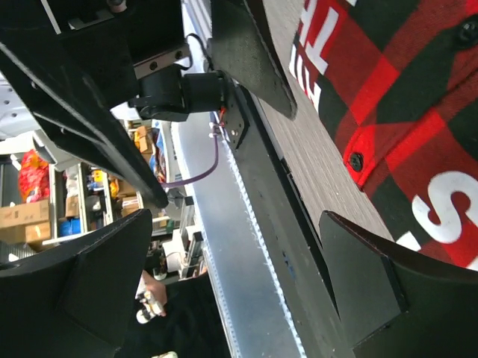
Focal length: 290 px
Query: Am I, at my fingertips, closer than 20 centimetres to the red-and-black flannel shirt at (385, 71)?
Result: Yep.
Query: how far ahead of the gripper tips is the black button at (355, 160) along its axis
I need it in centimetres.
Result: 4.7 centimetres from the fingertips.
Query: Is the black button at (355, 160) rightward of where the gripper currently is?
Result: Yep.
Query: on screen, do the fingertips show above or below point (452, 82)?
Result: The fingertips appear below point (452, 82) in the picture.
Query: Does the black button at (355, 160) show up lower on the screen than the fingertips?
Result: Nope.
